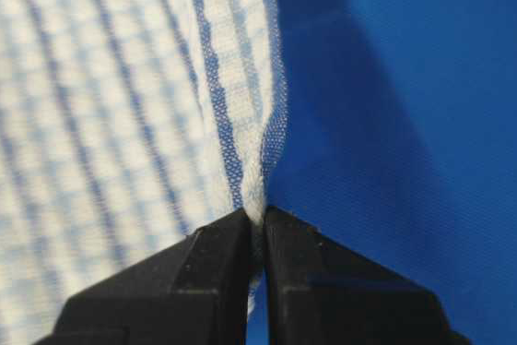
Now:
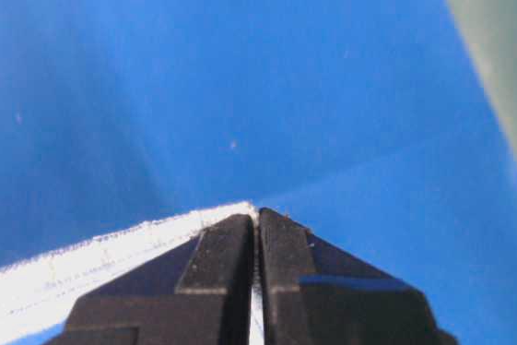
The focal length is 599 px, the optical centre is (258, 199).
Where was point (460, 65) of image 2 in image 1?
out of view
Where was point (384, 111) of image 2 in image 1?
out of view
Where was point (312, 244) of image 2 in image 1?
on the gripper
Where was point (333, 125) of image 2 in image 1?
out of view
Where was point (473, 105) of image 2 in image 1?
out of view
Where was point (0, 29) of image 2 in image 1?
out of view
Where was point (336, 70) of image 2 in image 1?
out of view
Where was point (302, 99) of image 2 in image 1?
out of view
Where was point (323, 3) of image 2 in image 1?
out of view
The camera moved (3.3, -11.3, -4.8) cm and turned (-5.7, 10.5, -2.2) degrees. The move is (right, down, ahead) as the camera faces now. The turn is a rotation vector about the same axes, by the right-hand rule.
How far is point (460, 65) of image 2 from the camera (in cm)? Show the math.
Same point in image 1: out of view, so can't triangulate
Depth by eye ≈ 32.2 cm
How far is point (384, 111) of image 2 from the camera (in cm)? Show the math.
Same point in image 1: out of view, so can't triangulate
Depth by eye ≈ 31.1 cm
